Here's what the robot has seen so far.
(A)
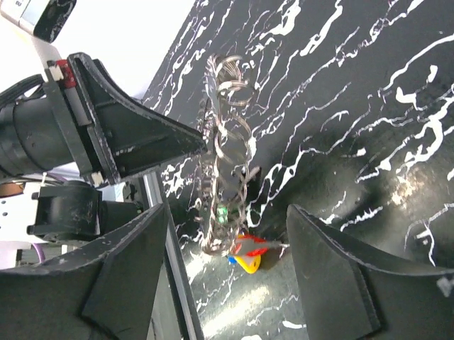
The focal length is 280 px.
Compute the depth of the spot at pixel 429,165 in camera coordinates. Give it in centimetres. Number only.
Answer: 17.8
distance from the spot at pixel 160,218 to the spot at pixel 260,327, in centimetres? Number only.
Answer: 18.9
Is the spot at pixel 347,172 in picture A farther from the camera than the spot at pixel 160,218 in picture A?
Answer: Yes
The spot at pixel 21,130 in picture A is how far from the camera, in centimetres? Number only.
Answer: 20.3
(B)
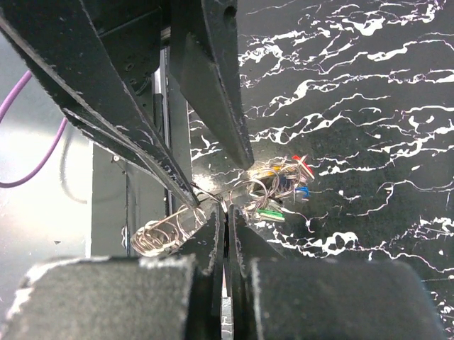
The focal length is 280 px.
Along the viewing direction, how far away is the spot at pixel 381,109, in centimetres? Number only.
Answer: 37.0
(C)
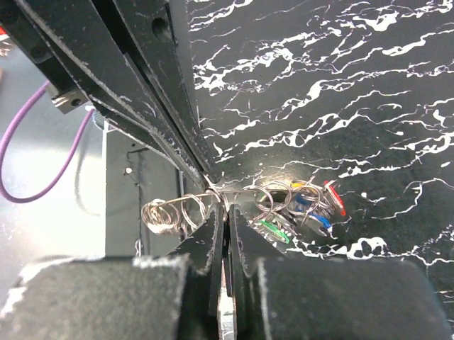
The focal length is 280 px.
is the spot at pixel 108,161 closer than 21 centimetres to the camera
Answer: No
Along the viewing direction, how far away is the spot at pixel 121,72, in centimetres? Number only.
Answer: 11.4
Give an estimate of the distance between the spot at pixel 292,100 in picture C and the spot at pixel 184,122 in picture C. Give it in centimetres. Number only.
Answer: 29.4
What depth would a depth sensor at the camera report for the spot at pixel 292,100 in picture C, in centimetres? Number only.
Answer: 39.2
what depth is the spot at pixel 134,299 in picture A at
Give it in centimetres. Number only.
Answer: 9.4
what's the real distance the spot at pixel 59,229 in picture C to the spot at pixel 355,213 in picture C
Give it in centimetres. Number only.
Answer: 43.3
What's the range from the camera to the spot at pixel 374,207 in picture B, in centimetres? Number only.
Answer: 34.1
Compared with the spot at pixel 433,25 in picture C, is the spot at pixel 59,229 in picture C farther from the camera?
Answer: Yes
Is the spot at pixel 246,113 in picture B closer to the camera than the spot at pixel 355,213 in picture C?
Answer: No
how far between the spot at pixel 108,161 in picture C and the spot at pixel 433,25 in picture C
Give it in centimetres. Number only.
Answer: 50.7
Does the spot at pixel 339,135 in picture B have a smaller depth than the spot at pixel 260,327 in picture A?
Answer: No
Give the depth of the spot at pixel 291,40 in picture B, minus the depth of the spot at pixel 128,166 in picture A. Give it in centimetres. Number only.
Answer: 20.0
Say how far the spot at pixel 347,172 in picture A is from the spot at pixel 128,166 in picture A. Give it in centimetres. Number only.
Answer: 17.6
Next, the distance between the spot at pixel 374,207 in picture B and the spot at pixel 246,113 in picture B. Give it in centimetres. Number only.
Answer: 21.2
